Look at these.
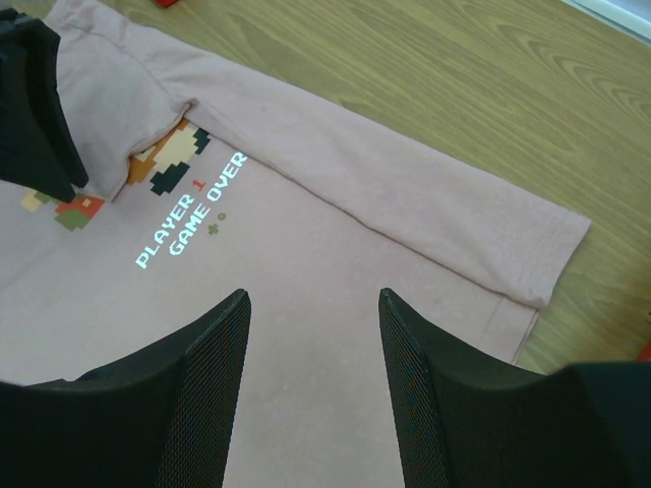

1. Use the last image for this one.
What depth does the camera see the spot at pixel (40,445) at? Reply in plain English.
Maybe 4.8 cm.
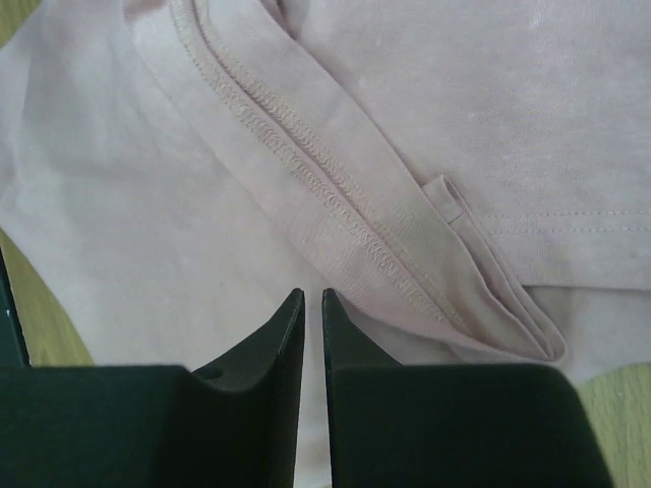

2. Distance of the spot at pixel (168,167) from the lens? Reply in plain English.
I'd estimate 19.8 cm.
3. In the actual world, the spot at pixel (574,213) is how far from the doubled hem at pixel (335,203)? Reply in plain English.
Approximately 8.9 cm.
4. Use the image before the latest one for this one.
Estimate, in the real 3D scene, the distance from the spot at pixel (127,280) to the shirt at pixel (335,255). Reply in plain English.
19.1 cm or so.
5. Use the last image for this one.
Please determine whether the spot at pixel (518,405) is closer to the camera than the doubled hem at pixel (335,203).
yes
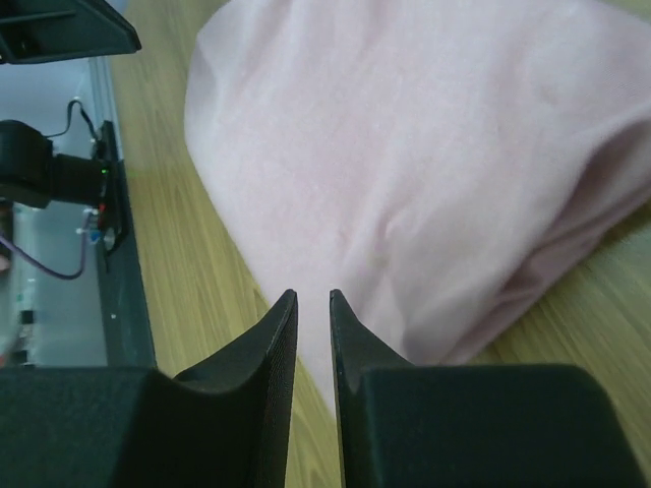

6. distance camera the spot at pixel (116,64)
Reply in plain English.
Around 58.7 cm.
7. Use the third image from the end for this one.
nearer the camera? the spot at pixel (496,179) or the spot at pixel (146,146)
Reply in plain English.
The spot at pixel (496,179) is in front.
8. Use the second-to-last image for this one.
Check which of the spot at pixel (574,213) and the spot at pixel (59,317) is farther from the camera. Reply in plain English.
Looks like the spot at pixel (59,317).
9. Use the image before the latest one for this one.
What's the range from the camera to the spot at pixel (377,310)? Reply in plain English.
The camera is 17.0 cm from the spot at pixel (377,310).
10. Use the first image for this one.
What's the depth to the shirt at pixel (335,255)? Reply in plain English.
That's 34.1 cm.
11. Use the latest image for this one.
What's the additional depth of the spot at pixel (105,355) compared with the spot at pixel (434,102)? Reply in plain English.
Roughly 32.9 cm.
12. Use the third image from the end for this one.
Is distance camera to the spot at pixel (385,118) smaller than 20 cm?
no
